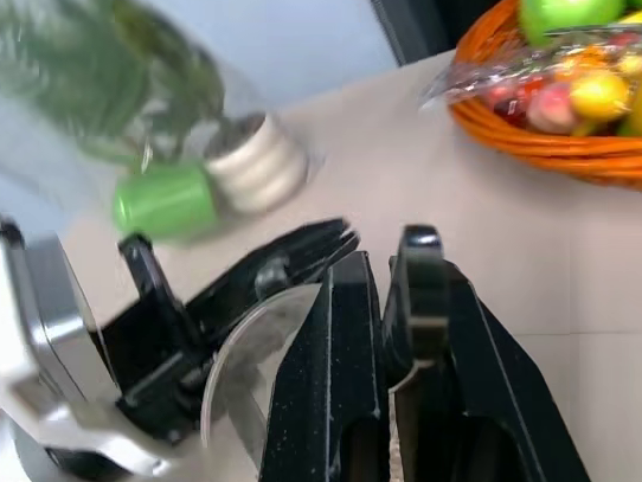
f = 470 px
Prompt: Would the point at (x=380, y=360) be more than 30mm from the camera in this shot?
Response: yes

Prompt: Tell me the distance from the viewpoint to the point at (x=165, y=358). (in millimetres) Reply in plain English.
Response: It's 162mm away.

Prompt: How much distance lies between the point at (x=635, y=422) and the point at (x=380, y=360), point to point, in millimetres? Reply in plain English.
Response: 201mm or so.

